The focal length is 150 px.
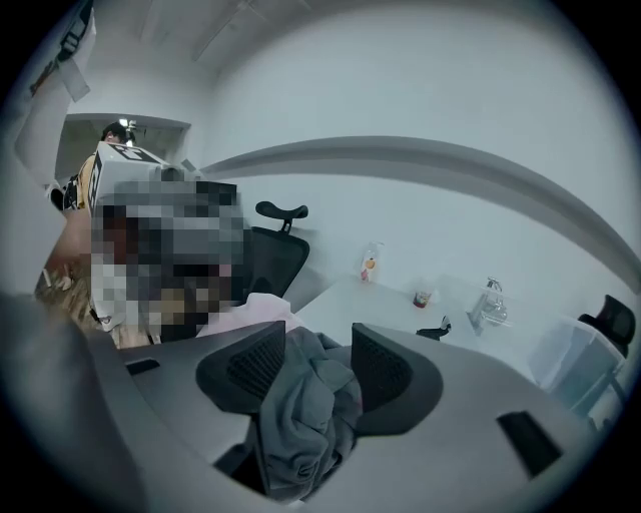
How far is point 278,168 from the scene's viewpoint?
1054 mm

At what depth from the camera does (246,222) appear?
1377 millimetres

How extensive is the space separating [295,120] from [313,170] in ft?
1.088

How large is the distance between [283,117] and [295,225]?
0.740 metres

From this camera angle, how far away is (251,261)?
2.982 feet

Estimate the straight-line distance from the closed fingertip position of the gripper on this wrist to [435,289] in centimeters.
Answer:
75.1

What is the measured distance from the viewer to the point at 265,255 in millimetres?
888

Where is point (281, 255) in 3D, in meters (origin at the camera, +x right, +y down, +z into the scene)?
(-0.208, 0.023, 0.840)

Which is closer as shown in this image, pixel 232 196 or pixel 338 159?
pixel 338 159

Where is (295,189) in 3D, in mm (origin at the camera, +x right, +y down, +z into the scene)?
(-158, -436, 1007)

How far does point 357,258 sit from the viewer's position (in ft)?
2.848

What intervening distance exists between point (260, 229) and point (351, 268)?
0.638 meters

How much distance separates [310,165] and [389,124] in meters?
0.541

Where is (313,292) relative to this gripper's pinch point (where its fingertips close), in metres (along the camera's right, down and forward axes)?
(-0.027, 0.242, 0.979)

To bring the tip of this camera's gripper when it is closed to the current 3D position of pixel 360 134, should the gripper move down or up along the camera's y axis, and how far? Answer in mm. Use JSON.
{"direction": "up", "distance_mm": 592}

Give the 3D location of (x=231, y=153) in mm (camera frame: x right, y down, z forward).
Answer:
(-777, -880, 1102)

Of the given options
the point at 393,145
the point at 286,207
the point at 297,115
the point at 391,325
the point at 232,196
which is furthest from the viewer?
the point at 232,196

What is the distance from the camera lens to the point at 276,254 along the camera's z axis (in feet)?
2.818

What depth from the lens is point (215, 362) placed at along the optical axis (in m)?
0.045

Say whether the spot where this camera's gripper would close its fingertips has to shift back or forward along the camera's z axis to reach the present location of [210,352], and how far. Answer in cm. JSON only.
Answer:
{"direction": "back", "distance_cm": 6.0}

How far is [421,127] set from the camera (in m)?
0.440

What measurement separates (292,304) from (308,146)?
1.173 metres

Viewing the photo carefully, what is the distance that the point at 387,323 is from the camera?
0.535 meters

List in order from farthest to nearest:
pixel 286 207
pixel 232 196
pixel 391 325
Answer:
1. pixel 232 196
2. pixel 286 207
3. pixel 391 325

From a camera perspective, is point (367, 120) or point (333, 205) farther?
point (333, 205)

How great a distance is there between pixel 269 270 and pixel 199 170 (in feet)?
6.444

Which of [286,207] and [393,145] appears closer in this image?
[393,145]
